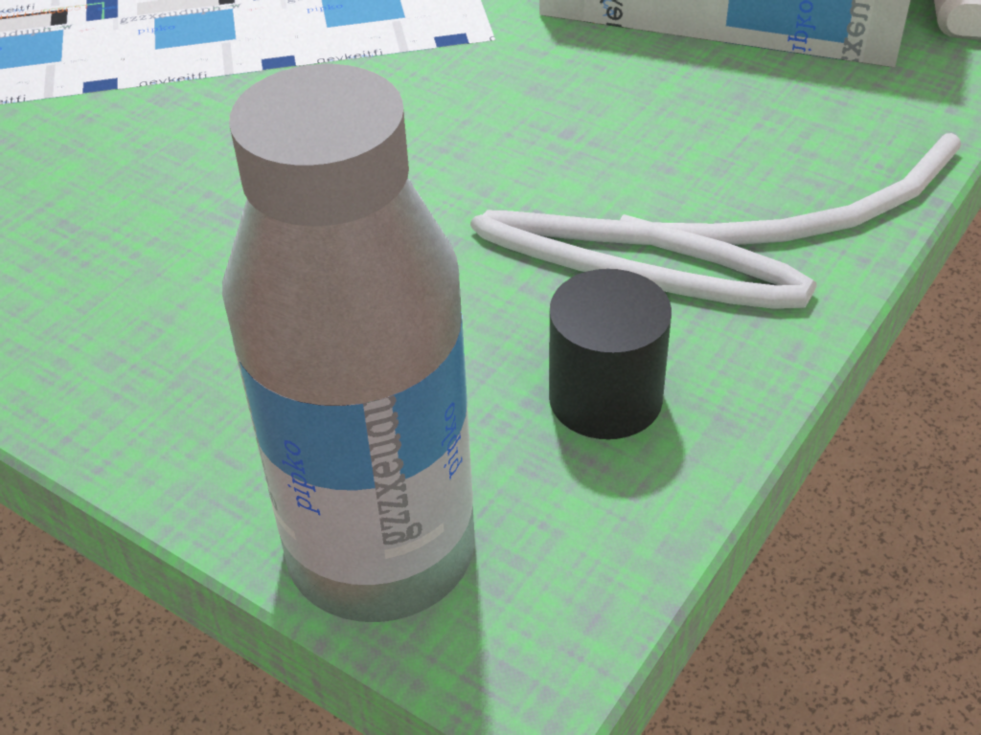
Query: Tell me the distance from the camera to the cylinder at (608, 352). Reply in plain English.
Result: The distance from the camera to the cylinder at (608, 352) is 30.9 cm.
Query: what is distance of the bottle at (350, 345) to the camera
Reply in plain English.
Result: Relative to the camera, the bottle at (350, 345) sits at a depth of 23.3 cm.
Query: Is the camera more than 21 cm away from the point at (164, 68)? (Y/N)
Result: Y.
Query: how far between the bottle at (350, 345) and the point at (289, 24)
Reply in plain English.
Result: As the crow flies, the bottle at (350, 345) to the point at (289, 24) is 27.6 cm.
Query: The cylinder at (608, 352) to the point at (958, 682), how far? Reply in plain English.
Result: The straight-line distance between the cylinder at (608, 352) and the point at (958, 682) is 82.2 cm.
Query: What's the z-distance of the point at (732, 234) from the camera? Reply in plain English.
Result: The range from the camera to the point at (732, 234) is 37.9 cm.
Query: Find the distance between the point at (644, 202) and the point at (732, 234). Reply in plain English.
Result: In the real scene, the point at (644, 202) and the point at (732, 234) are separated by 3.3 cm, point to point.
